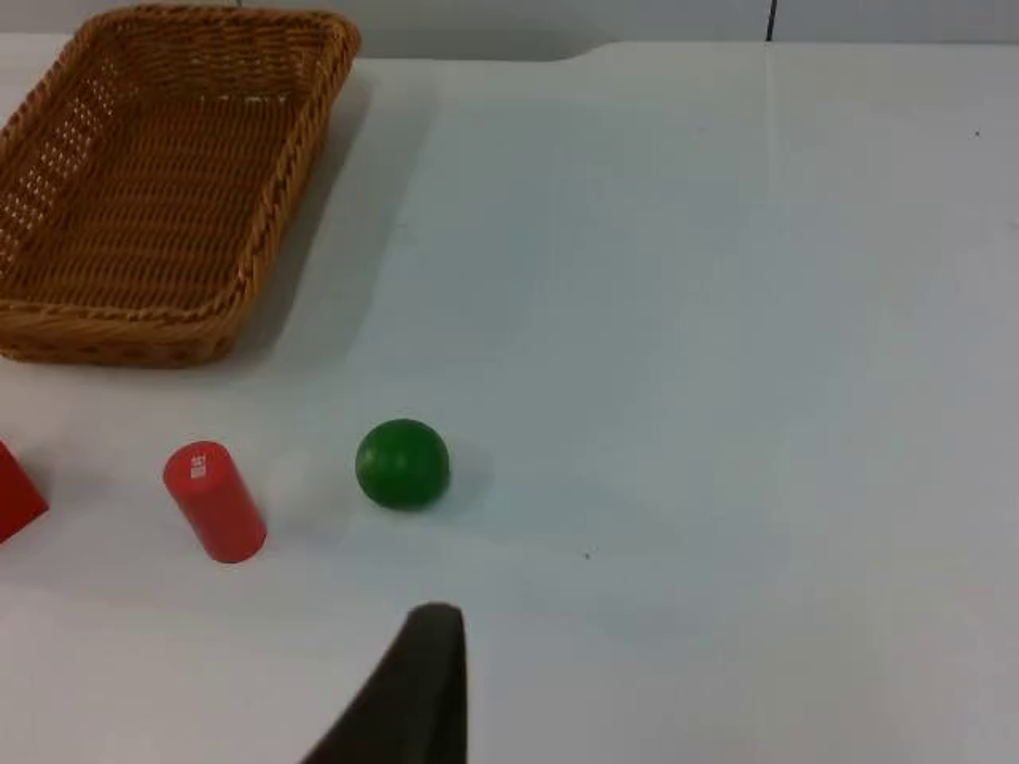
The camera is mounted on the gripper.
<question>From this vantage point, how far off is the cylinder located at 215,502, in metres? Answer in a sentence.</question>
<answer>Along the camera's viewing axis, the cylinder located at 215,502 is 0.415 metres out.</answer>
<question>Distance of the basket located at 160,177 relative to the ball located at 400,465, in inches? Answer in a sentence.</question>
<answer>Taking depth into account, the ball located at 400,465 and the basket located at 160,177 are 12.3 inches apart.</answer>
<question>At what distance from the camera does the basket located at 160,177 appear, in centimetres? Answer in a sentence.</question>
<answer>The camera sees the basket located at 160,177 at a depth of 63.0 centimetres.</answer>
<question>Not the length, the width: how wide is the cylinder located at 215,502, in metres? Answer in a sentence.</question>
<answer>The physical width of the cylinder located at 215,502 comes out to 0.028 metres.</answer>
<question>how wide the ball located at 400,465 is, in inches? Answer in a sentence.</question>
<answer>Measured across, the ball located at 400,465 comes to 1.7 inches.</answer>
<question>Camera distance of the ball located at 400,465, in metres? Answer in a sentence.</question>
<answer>Relative to the camera, the ball located at 400,465 sits at a depth of 0.439 metres.</answer>
